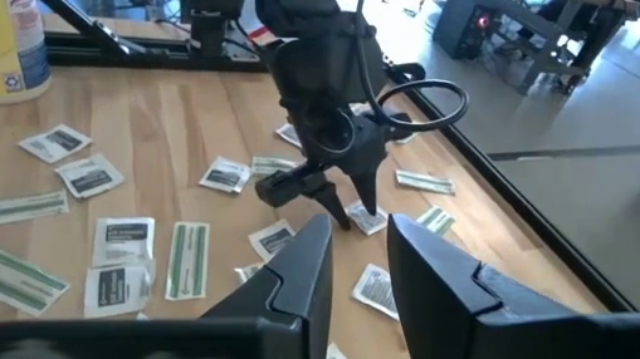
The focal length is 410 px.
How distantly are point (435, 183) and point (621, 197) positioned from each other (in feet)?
8.062

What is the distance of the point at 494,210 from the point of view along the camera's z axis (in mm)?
574

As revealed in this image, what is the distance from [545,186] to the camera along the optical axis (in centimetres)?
231.9

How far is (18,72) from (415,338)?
1.892 ft

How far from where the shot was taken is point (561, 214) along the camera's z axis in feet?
7.053

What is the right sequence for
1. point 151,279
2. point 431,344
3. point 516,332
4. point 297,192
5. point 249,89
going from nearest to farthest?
point 516,332
point 431,344
point 151,279
point 297,192
point 249,89

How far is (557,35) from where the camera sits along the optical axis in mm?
3028

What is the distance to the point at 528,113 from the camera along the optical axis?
9.963 feet

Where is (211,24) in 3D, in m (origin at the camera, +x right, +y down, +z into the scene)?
(-0.172, -0.247, 0.646)

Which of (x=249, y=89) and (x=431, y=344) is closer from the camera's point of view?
(x=431, y=344)

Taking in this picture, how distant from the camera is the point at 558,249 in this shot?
20.85 inches

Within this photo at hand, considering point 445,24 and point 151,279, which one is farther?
point 445,24

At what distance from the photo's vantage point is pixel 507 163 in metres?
2.415

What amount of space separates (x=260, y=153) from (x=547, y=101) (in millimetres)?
3420

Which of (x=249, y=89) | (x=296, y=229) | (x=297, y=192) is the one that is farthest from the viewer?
(x=249, y=89)

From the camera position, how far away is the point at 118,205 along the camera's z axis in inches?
16.88

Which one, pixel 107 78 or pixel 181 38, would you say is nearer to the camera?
pixel 107 78

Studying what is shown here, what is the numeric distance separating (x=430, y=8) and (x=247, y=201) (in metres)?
4.527

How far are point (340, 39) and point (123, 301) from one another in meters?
0.289

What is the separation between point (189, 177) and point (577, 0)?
3453 millimetres

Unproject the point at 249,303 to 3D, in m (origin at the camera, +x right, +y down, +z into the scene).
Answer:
(-0.011, 0.019, 0.063)

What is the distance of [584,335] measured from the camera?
0.039 meters

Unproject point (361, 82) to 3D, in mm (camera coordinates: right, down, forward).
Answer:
(37, -86, 357)
